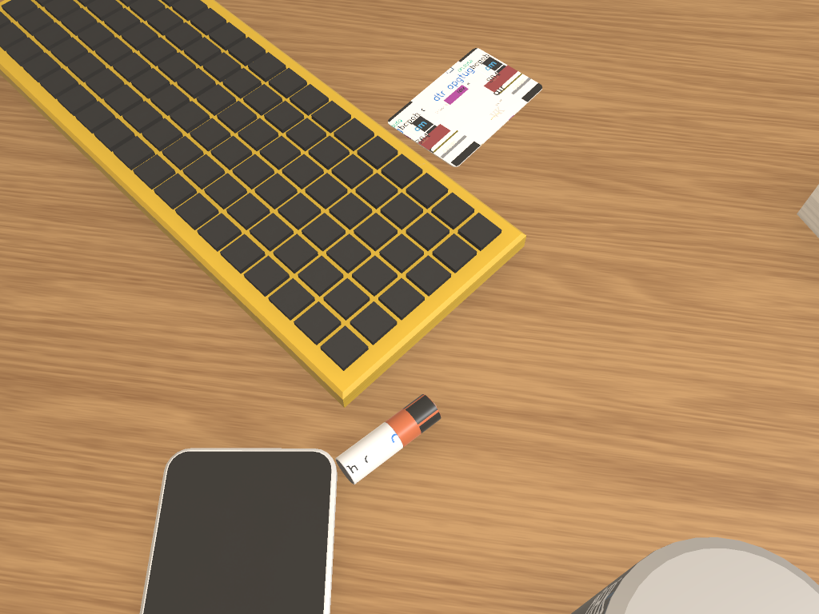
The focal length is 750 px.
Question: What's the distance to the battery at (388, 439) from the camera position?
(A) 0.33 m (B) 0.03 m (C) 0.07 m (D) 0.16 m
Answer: A

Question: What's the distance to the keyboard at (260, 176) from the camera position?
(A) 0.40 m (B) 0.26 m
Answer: A

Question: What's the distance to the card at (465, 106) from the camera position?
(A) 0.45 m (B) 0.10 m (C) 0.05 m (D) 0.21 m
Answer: A

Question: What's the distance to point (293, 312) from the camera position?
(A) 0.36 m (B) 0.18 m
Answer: A

